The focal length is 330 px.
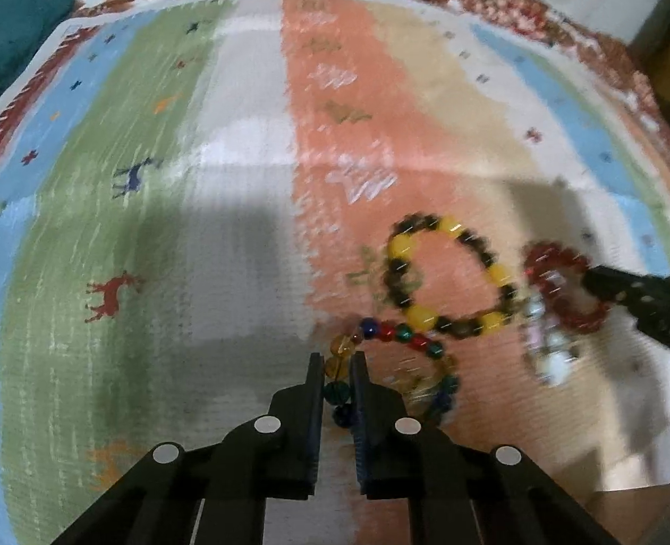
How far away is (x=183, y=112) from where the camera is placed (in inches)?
8.09

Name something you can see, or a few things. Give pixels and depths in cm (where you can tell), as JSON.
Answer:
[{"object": "yellow-and-black bracelet", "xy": [447, 276]}, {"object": "striped rug", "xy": [144, 199], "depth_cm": 16.6}, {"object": "multicolored bead bracelet", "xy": [402, 359]}]

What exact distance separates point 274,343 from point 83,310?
0.103 m

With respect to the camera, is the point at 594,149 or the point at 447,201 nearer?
the point at 447,201

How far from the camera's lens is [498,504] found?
0.048 m

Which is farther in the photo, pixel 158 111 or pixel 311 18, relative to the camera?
pixel 311 18

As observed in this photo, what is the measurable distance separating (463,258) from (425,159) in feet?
0.265

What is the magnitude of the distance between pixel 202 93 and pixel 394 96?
161 millimetres

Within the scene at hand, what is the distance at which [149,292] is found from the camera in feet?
0.465

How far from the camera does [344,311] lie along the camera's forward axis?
0.154 m

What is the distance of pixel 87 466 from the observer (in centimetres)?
9.6

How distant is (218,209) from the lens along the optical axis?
17.0cm

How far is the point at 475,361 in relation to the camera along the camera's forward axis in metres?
0.151

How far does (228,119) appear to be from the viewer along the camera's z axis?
0.675 ft

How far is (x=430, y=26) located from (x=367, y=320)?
1.519 ft

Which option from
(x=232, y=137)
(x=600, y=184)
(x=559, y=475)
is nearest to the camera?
(x=559, y=475)

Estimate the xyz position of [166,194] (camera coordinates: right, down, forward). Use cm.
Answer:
(-9.9, -4.7, 17.0)

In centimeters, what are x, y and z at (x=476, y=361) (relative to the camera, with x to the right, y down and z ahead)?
(7.3, 4.5, 15.2)
